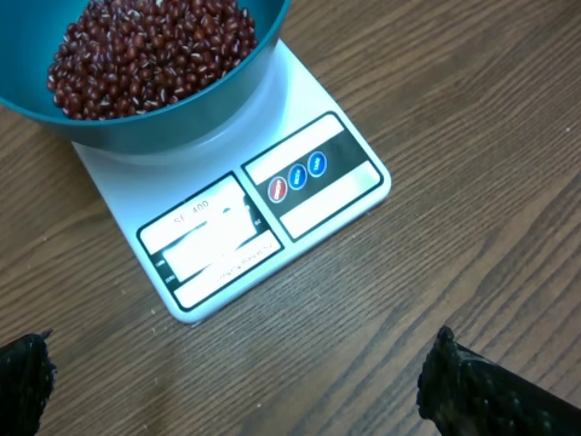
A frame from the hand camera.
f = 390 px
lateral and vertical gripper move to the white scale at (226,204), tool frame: left: 0.4 inches, then down: 0.8 inches
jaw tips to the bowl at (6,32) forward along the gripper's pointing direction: 6.5 inches
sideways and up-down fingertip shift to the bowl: left: 5.1 inches, then up: 2.8 inches
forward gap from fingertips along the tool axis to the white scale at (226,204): 5.6 inches
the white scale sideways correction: left: 0.4 inches
